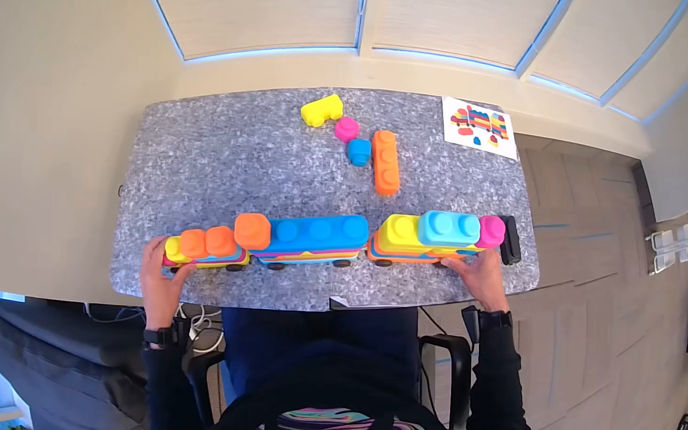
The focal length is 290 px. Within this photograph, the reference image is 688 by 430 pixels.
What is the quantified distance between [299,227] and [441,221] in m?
0.19

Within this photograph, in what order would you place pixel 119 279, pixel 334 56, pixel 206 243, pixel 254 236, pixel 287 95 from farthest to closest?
pixel 334 56, pixel 287 95, pixel 119 279, pixel 206 243, pixel 254 236

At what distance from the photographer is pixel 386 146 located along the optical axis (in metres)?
0.58

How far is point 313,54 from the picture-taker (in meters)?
1.12

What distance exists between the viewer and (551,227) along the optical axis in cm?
143.8

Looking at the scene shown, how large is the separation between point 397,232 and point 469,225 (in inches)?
4.10

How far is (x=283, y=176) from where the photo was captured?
0.59 metres

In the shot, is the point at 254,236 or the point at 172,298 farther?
the point at 172,298

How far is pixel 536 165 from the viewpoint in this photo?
4.952 feet

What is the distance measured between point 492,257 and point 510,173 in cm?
29.7

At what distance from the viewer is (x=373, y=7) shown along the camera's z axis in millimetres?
946

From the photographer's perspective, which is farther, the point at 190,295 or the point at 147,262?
the point at 190,295

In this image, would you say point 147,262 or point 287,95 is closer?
point 147,262

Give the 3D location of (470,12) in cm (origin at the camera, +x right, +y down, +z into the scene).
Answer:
(58.4, -88.4, 96.7)

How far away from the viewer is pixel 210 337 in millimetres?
1101

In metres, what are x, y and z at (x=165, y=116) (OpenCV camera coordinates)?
(-0.448, -0.253, 0.606)

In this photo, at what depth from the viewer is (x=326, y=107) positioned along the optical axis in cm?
60.4

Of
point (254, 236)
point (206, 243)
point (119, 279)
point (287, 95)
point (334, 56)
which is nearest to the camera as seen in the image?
point (254, 236)

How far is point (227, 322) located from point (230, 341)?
0.05 metres

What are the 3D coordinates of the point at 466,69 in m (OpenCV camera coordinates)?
(0.642, -0.730, 1.254)

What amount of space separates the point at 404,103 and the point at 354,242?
1.414 ft

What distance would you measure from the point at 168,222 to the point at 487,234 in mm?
601

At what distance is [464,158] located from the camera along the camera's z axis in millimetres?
638
